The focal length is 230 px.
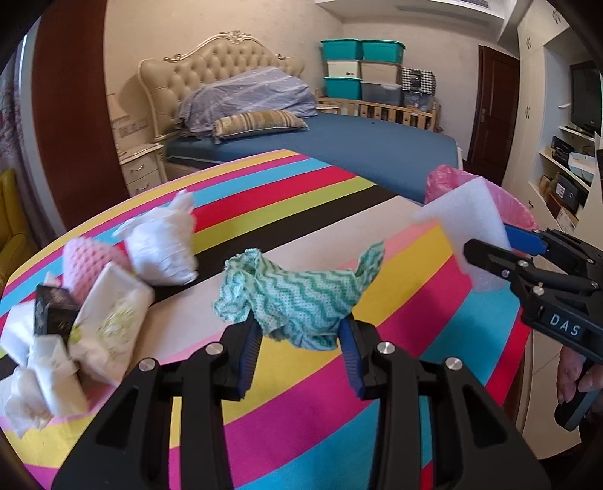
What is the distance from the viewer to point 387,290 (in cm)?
19.0

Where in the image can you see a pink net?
[87,260]

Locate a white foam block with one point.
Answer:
(467, 215)

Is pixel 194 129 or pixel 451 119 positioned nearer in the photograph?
pixel 194 129

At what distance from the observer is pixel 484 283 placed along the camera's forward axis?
126mm

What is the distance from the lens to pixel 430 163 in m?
0.88

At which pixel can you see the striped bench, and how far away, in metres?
(339, 396), 0.124 metres

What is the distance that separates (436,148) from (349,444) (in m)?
1.49

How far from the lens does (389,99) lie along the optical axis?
7.937ft

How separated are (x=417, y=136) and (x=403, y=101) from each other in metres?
1.61

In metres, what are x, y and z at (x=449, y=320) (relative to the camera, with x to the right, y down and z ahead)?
(0.122, 0.060, 0.158)

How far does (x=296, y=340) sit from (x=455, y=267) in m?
0.19

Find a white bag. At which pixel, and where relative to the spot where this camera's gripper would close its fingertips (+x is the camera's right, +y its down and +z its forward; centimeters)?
(162,245), offset (-11.6, -3.7, 3.8)

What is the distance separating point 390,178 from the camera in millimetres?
721

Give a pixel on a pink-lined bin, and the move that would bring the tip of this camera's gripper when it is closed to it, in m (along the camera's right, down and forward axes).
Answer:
[445,181], offset (0.229, -0.141, 0.180)

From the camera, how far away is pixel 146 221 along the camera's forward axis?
0.17 m

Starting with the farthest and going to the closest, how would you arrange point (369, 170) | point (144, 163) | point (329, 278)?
point (144, 163), point (369, 170), point (329, 278)

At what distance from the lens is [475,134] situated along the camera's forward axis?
2.47 m

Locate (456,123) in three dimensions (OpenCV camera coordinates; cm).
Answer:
(242.7, -196.0, 265.9)

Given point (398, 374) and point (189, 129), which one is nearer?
point (398, 374)

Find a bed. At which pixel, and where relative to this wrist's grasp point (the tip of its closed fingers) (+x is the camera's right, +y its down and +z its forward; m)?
[358, 147], offset (0.261, -0.499, 0.854)

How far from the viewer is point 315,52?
2.44 metres

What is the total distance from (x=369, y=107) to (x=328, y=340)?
3.31 meters
